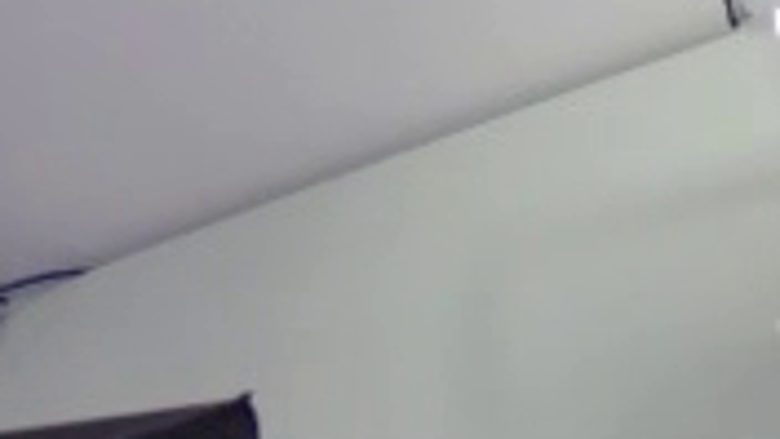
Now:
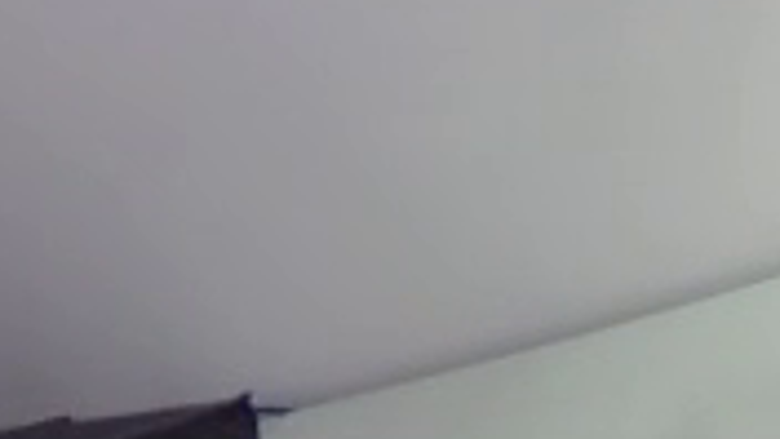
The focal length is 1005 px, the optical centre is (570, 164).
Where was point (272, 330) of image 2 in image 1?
[50, 195]
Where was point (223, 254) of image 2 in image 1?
out of view
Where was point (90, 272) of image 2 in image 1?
out of view
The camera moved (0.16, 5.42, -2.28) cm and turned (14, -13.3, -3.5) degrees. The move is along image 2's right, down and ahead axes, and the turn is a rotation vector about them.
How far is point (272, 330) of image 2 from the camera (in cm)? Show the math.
In image 1: (50, 195)
Lens distortion: too large to triangulate
Depth ≈ 82.3 cm
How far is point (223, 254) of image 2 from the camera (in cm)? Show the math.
In image 1: out of view, so can't triangulate
Depth ≈ 80.9 cm
